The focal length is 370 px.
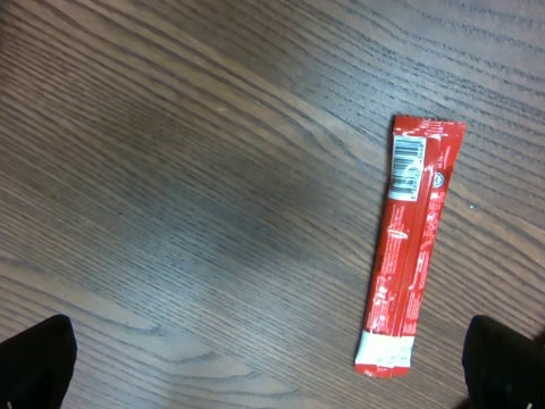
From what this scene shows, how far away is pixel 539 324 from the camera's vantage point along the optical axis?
0.225 m

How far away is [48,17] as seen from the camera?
0.181 metres

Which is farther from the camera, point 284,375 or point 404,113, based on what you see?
point 284,375

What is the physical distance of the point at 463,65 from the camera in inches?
7.23

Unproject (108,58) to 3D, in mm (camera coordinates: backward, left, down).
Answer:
(-186, 84, -75)

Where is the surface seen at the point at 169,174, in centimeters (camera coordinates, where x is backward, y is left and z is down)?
(-20.3, 5.7, -1.7)

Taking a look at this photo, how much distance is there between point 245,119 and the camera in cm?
19.4

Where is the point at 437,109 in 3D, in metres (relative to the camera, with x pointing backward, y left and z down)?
(-0.190, -0.084, -0.049)

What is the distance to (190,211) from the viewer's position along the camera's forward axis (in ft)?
0.687

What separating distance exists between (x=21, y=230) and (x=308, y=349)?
0.626 feet

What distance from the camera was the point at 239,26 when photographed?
0.181 m

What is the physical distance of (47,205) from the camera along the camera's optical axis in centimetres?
21.1

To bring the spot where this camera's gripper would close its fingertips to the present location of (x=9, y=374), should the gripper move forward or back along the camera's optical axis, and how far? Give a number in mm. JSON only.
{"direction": "back", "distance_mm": 22}

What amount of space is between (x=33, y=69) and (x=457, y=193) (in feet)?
0.771

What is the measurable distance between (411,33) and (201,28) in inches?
4.05

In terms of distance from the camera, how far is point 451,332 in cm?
22.8

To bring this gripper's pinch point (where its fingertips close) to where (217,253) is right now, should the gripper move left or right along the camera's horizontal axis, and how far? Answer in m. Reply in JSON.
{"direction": "left", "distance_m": 0.029}

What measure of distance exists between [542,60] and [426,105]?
58 mm

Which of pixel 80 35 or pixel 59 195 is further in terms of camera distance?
pixel 59 195

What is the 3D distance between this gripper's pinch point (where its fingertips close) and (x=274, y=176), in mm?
118

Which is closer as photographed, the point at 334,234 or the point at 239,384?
the point at 334,234

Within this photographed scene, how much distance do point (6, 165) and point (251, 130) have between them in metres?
0.142

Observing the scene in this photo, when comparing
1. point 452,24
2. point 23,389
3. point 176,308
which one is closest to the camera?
point 23,389

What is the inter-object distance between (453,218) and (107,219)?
0.197 metres

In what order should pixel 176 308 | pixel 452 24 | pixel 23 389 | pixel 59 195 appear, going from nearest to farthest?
pixel 23 389
pixel 452 24
pixel 59 195
pixel 176 308

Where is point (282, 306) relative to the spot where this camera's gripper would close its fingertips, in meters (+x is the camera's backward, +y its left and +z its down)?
(-0.131, -0.009, 0.028)

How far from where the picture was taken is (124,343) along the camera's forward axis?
23.8 centimetres
